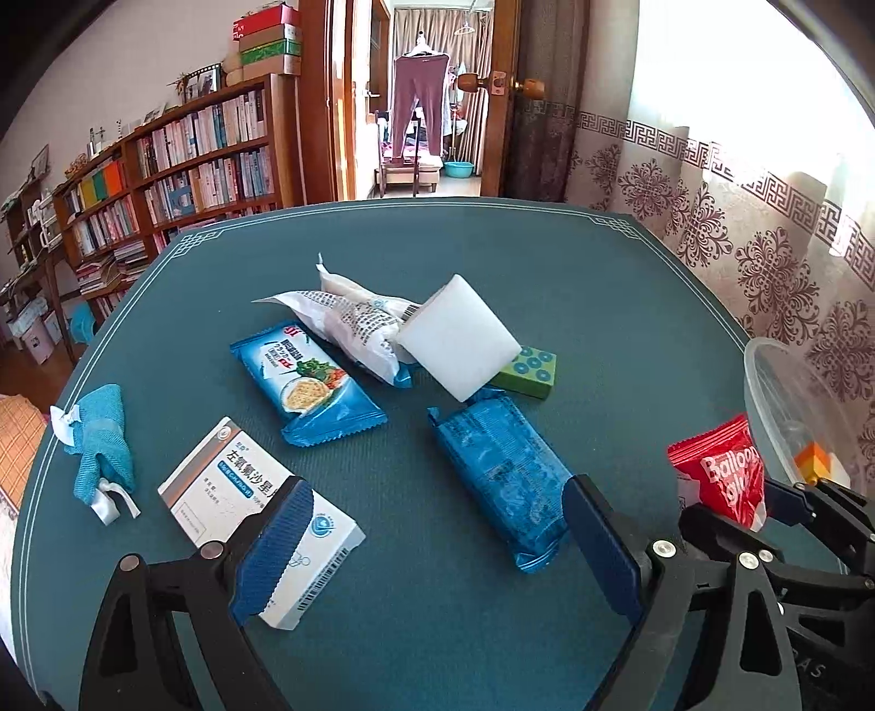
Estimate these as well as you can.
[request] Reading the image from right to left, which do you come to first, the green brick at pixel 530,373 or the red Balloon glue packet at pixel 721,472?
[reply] the red Balloon glue packet
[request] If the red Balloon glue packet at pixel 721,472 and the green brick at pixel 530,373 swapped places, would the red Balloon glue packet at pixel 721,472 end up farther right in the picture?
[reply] no
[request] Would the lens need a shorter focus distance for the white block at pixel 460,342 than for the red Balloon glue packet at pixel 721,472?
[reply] no
